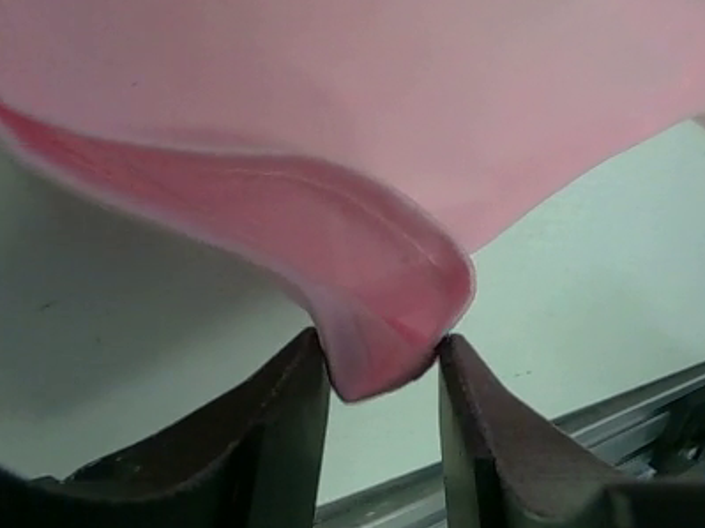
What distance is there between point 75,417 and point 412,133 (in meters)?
0.109

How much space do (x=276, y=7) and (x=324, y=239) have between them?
0.051 meters

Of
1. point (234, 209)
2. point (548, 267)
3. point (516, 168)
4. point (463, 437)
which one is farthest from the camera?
point (548, 267)

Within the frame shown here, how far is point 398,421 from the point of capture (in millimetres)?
245

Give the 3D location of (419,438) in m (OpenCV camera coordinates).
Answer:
(0.026, 0.066, 0.259)

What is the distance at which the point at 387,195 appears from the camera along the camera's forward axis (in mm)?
157

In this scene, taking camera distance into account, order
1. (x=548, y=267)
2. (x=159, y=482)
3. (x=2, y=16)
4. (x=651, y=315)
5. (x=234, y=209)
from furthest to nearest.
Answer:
(x=651, y=315), (x=548, y=267), (x=234, y=209), (x=2, y=16), (x=159, y=482)

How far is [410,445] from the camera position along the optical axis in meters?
0.256

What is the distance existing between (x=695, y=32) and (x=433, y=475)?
194 millimetres

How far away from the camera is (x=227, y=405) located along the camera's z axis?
10.1cm

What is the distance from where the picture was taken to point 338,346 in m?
0.154

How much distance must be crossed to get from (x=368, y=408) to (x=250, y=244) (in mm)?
95

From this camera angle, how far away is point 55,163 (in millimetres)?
135

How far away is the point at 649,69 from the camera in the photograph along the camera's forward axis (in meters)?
0.232

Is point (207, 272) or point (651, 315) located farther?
point (651, 315)

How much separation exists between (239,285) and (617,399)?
275 mm

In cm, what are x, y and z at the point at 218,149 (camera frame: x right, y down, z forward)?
(-2.9, -2.5, 15.1)

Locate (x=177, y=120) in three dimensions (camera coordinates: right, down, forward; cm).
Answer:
(-3.6, -2.9, 14.5)

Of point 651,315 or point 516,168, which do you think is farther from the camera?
point 651,315

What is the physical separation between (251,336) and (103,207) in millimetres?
56

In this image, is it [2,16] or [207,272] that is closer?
[2,16]

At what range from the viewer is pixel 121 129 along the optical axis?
0.138 meters

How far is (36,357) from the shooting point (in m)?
0.150
